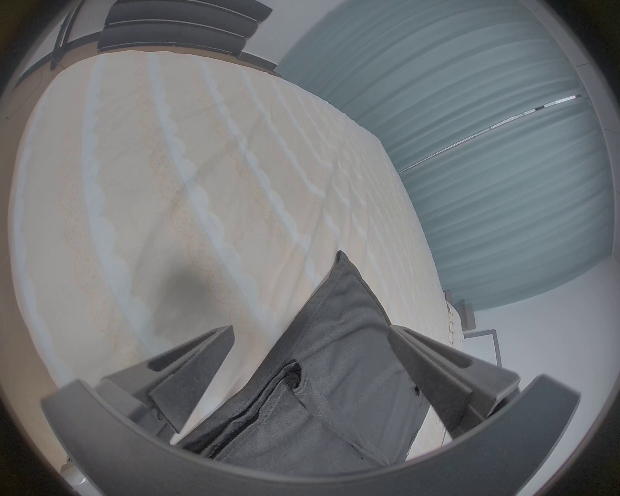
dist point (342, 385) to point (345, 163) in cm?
~41.3 cm
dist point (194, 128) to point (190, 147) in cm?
~3.1 cm
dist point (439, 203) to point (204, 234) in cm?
~157.1 cm
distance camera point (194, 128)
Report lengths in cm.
~12.9 cm
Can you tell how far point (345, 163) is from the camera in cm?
~36.4 cm
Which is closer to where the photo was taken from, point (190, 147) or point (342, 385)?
point (190, 147)
